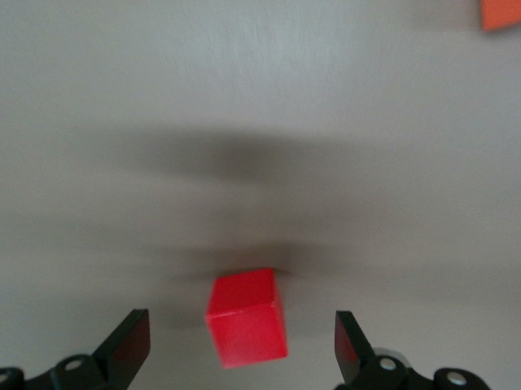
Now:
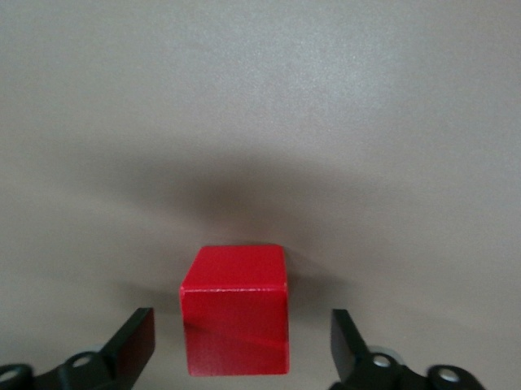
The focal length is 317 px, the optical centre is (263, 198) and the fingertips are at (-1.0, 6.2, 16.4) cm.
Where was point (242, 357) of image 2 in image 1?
[253, 354]
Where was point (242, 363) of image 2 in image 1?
[254, 358]
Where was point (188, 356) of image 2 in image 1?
[219, 359]
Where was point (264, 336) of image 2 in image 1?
[265, 339]
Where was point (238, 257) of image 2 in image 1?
[242, 283]
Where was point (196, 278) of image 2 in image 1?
[215, 306]
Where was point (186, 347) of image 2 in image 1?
[217, 354]
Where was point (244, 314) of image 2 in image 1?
[249, 328]
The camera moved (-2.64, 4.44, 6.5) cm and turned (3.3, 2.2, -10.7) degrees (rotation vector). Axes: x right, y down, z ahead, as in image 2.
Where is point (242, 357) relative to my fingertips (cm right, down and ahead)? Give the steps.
Same point in image 1: (253, 354)
Lens distortion: small
With the camera's turn undone = (253, 354) rotated by (-3.3, -2.2, 10.7) degrees = (209, 372)
Disparity in x = 209 - 242 = -33 px
Pixels from centre = 209 - 263 = -54 px
Depth = (focal length · move right - pixels from centre · move ahead) / disparity = (317 · (-2.64) - (-54) · 6.5) / (-33) = (-836.88 - (-351)) / (-33) = -485.88 / (-33) = 14.7 cm
Right of the camera = (x - centre x) · depth / focal length = (242 - 263) · 14.7 / 317 = -1.0 cm
Down from the camera = (y - centre y) · depth / focal length = (357 - 198) · 14.7 / 317 = 7.4 cm
From the fingertips = (right, down, depth) - fingertips = (-1.0, 7.4, 14.7) - (-1.0, 6.2, 16.4) = (0.0, 1.2, -1.7) cm
If I closed now, would that point be between the fingertips? maybe
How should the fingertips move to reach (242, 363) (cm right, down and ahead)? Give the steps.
Same point in image 1: (254, 358)
Lens distortion: small
With the camera's turn undone = (254, 358) rotated by (-3.3, -2.2, 10.7) degrees = (209, 376)
Disparity in x = 209 - 242 = -33 px
Pixels from centre = 209 - 263 = -54 px
Depth = (focal length · move right - pixels from centre · move ahead) / disparity = (317 · (-2.64) - (-54) · 6.5) / (-33) = (-836.88 - (-351)) / (-33) = -485.88 / (-33) = 14.7 cm
Right of the camera = (x - centre x) · depth / focal length = (242 - 263) · 14.7 / 317 = -1.0 cm
Down from the camera = (y - centre y) · depth / focal length = (363 - 198) · 14.7 / 317 = 7.7 cm
From the fingertips = (right, down, depth) - fingertips = (-1.0, 7.7, 14.7) - (-1.0, 6.2, 16.4) = (0.0, 1.5, -1.7) cm
If I closed now, would that point be between the fingertips? maybe
